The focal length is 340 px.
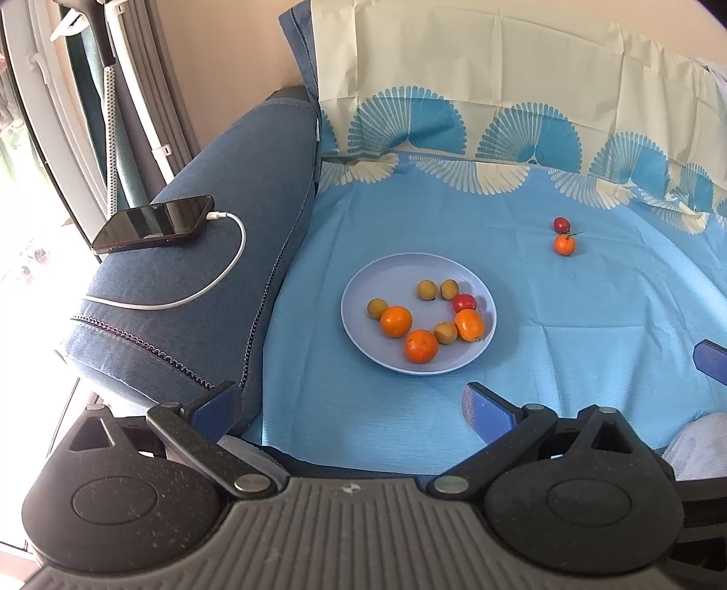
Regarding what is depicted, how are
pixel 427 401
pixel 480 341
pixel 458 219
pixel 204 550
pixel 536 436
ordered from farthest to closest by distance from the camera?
pixel 458 219
pixel 480 341
pixel 427 401
pixel 536 436
pixel 204 550

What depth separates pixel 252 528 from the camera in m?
0.047

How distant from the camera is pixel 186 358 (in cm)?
27.4

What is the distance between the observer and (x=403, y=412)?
0.349 metres

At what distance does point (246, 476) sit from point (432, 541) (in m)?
0.040

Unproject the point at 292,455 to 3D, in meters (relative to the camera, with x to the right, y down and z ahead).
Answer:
(-0.062, 0.152, 0.312)

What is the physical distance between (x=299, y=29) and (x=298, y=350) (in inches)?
26.80

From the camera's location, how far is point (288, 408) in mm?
340

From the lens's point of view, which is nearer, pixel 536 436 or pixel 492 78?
pixel 536 436

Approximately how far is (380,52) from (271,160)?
1.135ft

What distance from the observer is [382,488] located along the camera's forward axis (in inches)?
2.35

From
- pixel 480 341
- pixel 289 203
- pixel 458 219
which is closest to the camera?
pixel 480 341

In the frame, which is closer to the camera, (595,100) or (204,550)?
(204,550)

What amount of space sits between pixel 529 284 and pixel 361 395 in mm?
299

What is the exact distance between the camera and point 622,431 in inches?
2.78

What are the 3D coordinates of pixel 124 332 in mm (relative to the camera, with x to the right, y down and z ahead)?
(-204, 26, 250)

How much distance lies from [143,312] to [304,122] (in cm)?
52.3

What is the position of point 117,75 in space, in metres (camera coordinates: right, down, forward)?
(-0.530, -0.510, 0.479)

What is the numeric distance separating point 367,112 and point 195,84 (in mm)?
587

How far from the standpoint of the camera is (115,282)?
0.281 metres

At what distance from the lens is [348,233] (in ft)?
1.779

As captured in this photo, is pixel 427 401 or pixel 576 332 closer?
pixel 427 401

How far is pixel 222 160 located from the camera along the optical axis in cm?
44.5
